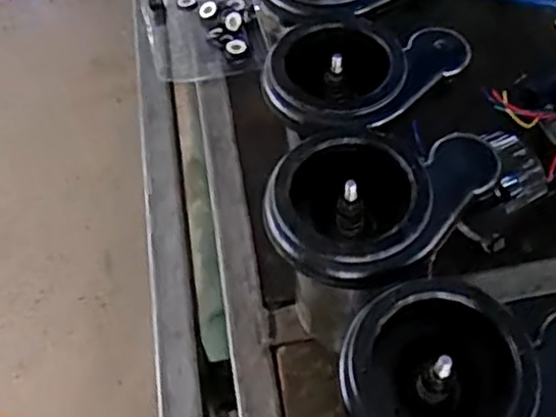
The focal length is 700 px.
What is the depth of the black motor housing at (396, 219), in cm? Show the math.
Edges: (267, 183), (496, 183)
Real size ≈ 16.9 cm
Apparent size = 496 - 267 = 229 px
Depth = focal length × real size / apparent size = 700 × 16.9 / 229 = 51.7 cm
